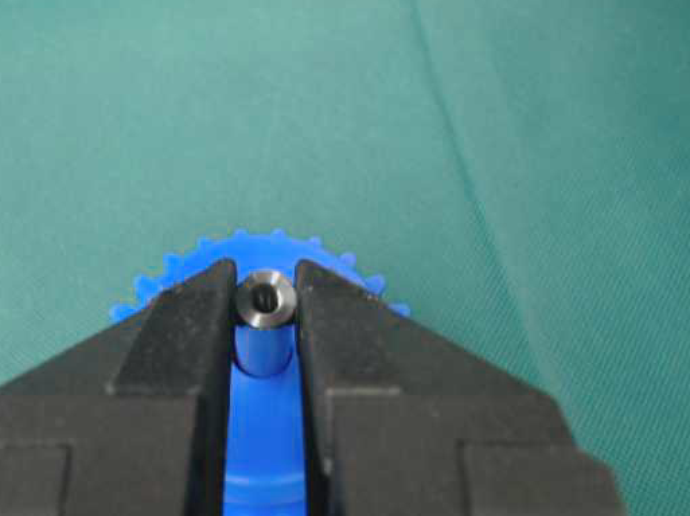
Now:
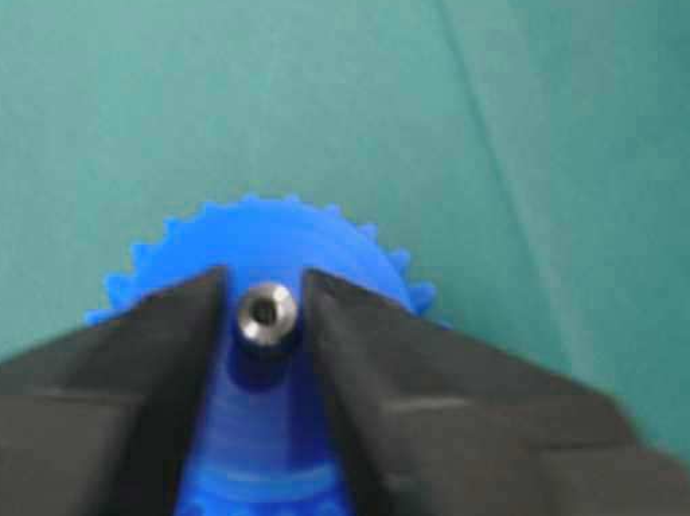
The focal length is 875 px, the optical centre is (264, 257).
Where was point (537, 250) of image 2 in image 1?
[516, 293]
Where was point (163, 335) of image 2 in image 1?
on the gripper
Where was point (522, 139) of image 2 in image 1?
[503, 189]
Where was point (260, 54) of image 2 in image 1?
[261, 111]
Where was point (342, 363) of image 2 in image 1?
on the gripper
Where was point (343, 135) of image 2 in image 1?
[338, 185]
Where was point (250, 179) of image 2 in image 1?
[252, 226]
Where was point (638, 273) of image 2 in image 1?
[609, 314]
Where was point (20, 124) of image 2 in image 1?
[41, 175]
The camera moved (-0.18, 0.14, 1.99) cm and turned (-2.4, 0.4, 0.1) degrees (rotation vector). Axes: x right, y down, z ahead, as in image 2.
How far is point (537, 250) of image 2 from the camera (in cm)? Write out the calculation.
Same point in image 1: (516, 293)
Lens distortion: small
Corrected for the turn = (516, 293) rotated by (2.4, -0.4, -0.1) degrees = (509, 256)
Shift in x = 509 - 537 = -28 px
Pixels from centre = 509 - 264 = 245 px
Depth = (focal length × move right - pixels from centre × move ahead) / shift = (875 × (-0.18) - 245 × 1.99) / (-28) = (-157.5 - 487.55) / (-28) = -645.05 / (-28) = 23.0 cm
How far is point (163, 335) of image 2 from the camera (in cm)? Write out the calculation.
Same point in image 1: it moves with the camera, so can't triangulate
Estimated depth ≈ 11.6 cm
